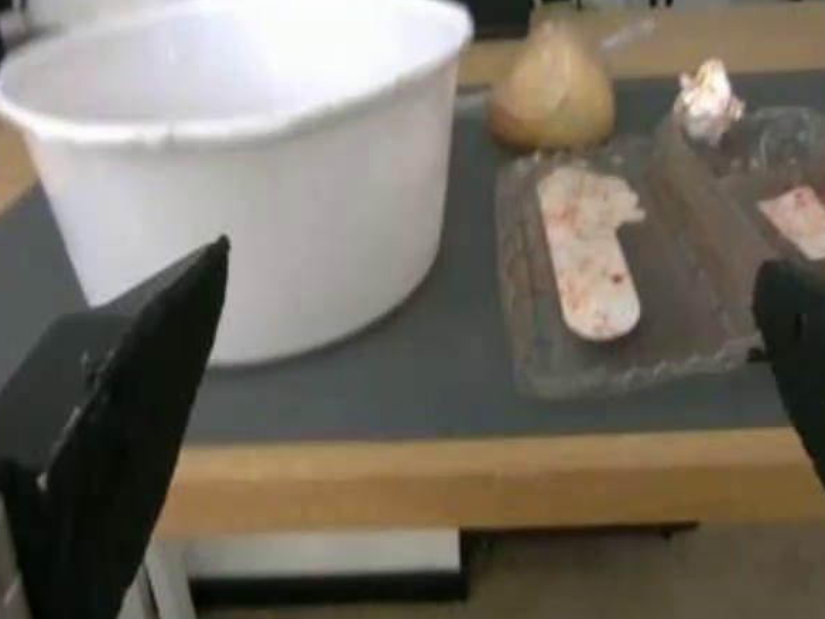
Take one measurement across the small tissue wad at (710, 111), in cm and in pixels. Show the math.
Real span ≈ 4.7 cm
Edges: (691, 73), (723, 135)
Apparent span = √((723 - 691)² + (135 - 73)²) = 70 px
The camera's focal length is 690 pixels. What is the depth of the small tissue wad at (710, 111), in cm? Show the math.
Depth = focal length · real span / apparent span = 690 · 4.7 / 70 = 46.3 cm
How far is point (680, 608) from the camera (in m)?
1.171
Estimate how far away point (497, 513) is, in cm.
26.4
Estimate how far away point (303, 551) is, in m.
1.215
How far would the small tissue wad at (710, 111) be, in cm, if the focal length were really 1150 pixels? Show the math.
Depth = focal length · real span / apparent span = 1150 · 4.7 / 70 = 77.2 cm
